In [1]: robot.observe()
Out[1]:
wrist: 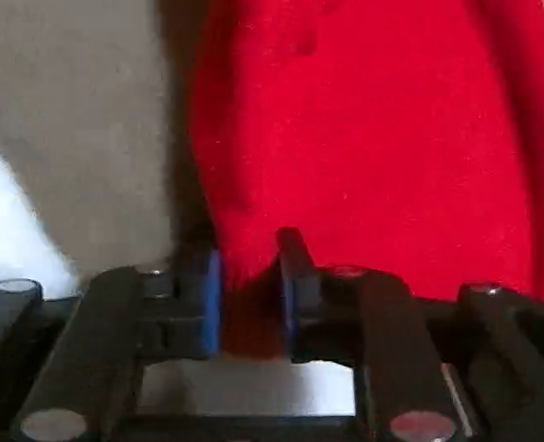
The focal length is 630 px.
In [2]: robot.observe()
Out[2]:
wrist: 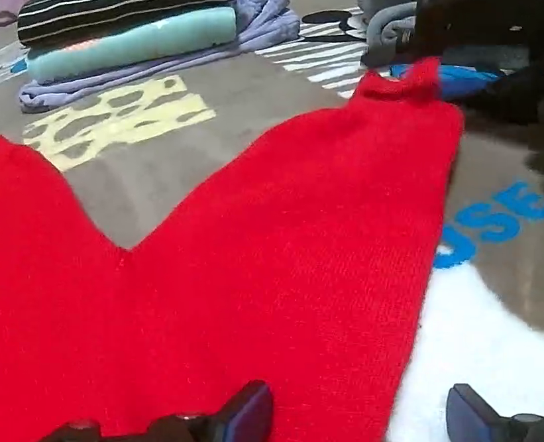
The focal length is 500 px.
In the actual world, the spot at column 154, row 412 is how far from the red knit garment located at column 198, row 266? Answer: 6cm
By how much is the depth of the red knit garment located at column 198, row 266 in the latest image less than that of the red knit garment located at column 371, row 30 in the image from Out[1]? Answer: 3cm
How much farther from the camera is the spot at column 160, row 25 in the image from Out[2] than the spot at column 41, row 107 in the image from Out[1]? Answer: 29cm
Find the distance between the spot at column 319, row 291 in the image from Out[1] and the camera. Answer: 10cm
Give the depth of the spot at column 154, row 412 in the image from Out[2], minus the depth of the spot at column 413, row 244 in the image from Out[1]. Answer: -4cm
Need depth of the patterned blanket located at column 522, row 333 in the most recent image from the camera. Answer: 16cm
